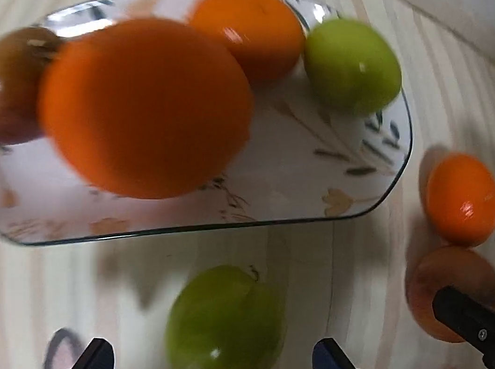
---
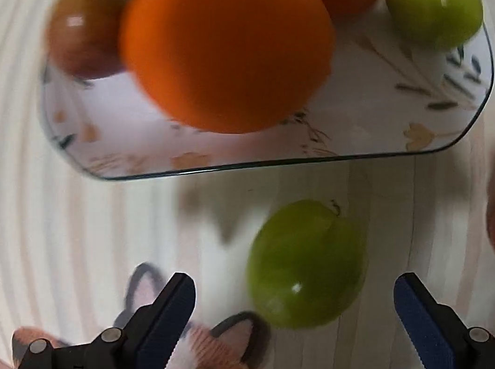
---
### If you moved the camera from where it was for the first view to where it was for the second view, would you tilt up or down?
down

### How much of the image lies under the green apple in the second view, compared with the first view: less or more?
more

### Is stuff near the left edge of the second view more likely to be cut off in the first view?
yes

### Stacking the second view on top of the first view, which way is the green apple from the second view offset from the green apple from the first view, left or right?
right

